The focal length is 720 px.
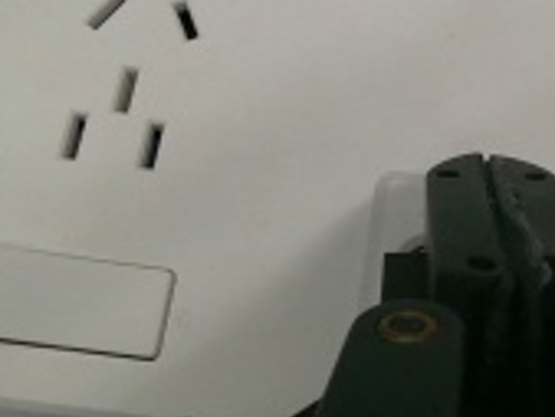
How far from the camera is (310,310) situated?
110mm

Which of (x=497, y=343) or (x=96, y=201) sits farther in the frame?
(x=96, y=201)

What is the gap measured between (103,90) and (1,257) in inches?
1.22

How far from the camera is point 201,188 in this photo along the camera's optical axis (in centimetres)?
11.9

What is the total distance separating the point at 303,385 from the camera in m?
0.107

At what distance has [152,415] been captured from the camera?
0.110 metres

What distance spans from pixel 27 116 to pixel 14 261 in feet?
0.081

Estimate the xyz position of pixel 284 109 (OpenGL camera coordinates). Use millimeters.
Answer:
(2, 16, -121)

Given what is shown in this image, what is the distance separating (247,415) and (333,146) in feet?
0.143

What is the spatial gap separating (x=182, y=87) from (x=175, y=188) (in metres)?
0.018

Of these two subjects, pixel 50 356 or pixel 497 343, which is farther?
pixel 50 356

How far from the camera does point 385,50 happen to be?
12.1 cm

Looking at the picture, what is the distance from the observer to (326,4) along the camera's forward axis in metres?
0.125

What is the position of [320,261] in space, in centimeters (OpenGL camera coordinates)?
(0.7, -0.8, -11.2)

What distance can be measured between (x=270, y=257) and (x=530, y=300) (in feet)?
0.155

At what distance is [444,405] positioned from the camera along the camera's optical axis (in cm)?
6.1

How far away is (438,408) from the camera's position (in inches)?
2.40

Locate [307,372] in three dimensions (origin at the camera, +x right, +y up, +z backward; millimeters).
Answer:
(5, -24, -107)

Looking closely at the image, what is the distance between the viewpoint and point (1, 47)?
0.437 feet

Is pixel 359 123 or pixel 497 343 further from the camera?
pixel 359 123
